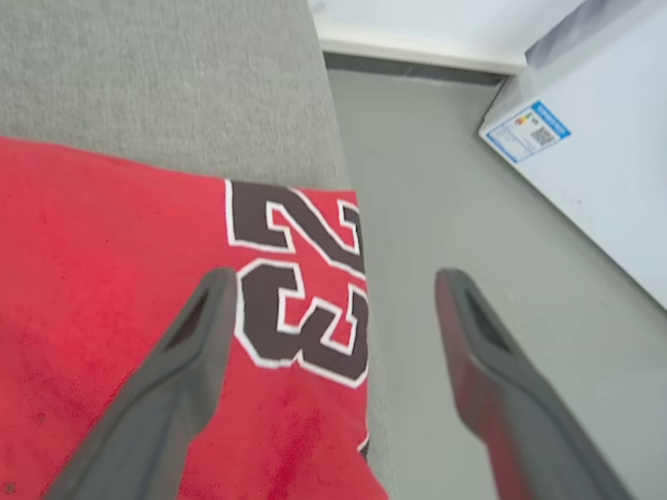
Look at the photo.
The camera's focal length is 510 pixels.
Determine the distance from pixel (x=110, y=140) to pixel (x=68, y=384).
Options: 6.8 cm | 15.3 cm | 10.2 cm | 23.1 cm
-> 10.2 cm
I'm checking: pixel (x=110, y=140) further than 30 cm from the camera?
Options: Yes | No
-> No
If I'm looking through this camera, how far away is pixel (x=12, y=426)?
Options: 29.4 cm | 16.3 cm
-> 16.3 cm
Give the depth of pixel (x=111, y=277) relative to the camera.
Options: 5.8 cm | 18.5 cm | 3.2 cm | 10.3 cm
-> 18.5 cm
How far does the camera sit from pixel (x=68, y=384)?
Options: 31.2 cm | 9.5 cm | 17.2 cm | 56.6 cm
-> 17.2 cm
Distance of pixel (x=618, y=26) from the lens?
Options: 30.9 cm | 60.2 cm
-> 60.2 cm
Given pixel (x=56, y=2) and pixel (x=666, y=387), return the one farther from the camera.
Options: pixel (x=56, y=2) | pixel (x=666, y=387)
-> pixel (x=666, y=387)
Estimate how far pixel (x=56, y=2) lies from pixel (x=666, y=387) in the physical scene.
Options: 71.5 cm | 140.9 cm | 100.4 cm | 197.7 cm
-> 100.4 cm
